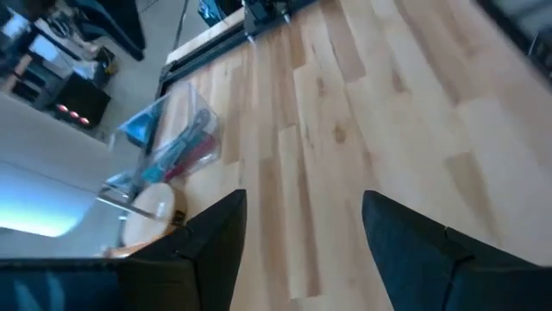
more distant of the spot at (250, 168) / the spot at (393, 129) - The spot at (250, 168).
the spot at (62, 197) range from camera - 14.2 inches.
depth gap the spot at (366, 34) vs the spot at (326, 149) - 3.2 inches.
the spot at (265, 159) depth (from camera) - 19.7 inches.
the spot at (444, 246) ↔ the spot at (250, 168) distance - 17.9 inches.
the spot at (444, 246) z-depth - 2.5 inches.
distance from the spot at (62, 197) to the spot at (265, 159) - 11.7 inches.
